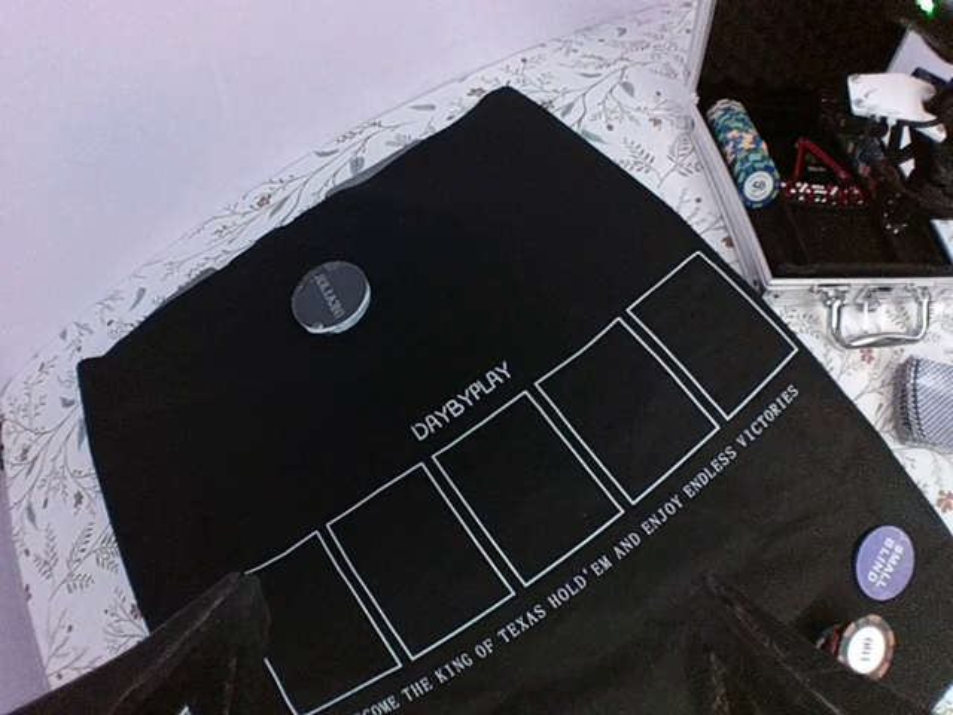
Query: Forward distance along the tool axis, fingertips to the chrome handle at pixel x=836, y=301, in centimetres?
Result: About 21.7 centimetres.
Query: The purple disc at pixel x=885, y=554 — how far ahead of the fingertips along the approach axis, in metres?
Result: About 0.086 metres.
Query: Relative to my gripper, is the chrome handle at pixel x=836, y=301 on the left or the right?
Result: Right.
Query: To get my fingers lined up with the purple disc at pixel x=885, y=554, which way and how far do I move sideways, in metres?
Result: Right by 0.253 metres.
